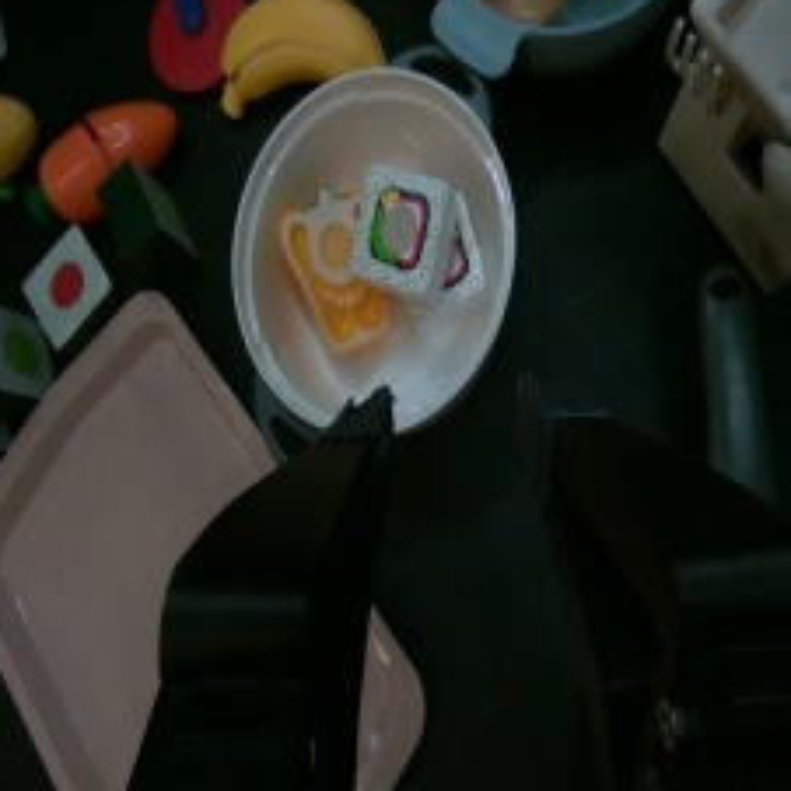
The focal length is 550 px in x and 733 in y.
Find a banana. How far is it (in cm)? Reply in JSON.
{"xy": [295, 43], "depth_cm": 31.4}
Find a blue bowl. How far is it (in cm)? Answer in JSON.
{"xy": [624, 19], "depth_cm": 23.2}
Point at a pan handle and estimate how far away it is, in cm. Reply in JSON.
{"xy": [733, 351], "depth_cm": 22.5}
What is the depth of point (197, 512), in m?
0.296
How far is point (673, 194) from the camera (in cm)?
28.1
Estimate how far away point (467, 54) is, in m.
0.247
